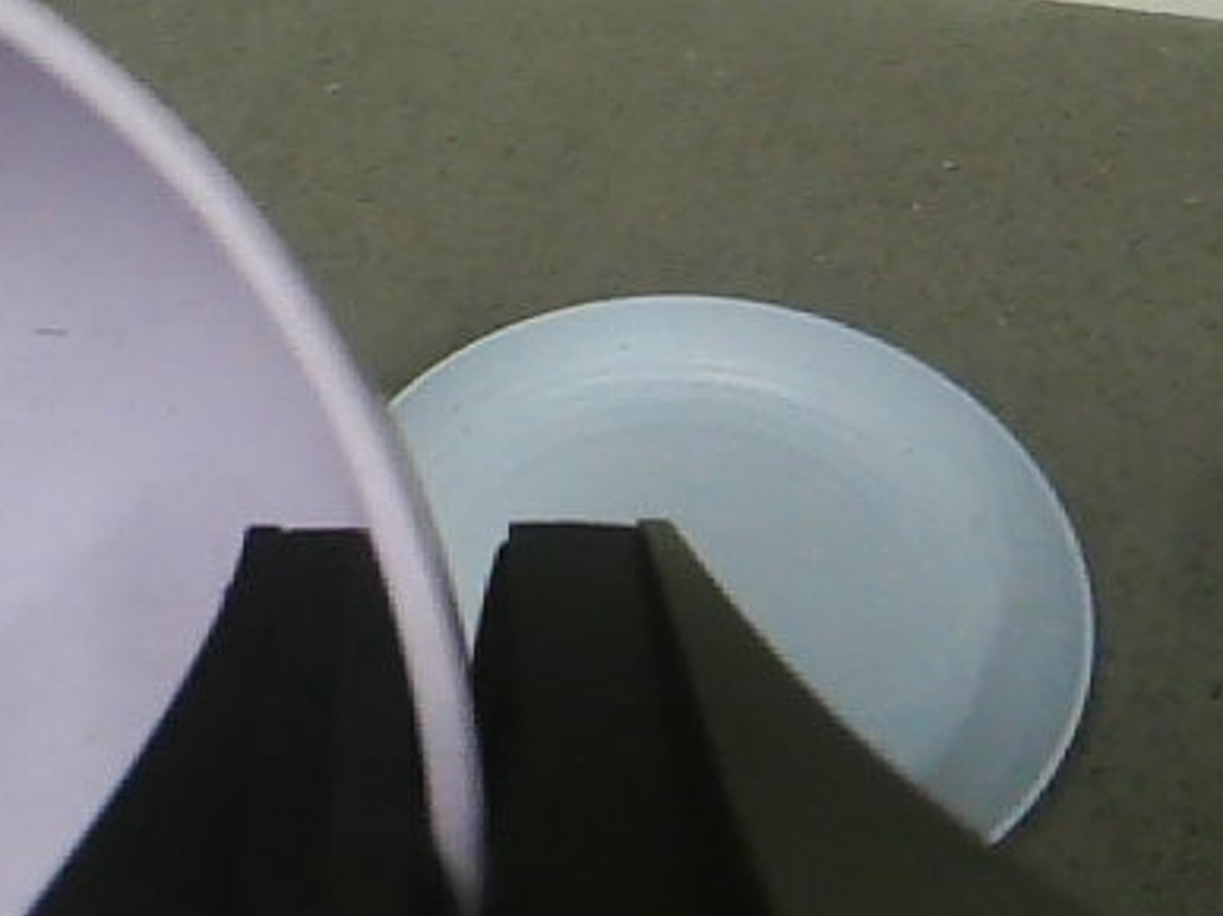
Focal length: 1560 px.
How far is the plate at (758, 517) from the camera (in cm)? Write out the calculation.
Real size ≈ 21.2 cm
Endpoints: (417, 379), (1091, 652)
Apparent size = √((1091 − 417)² + (652 − 379)²) = 727 px
Distance from the camera = focal length × real size ÷ apparent size = 1560 × 21.2 ÷ 727 = 45.5 cm
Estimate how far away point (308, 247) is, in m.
0.62
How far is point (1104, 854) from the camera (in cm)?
41.0
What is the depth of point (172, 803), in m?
0.08
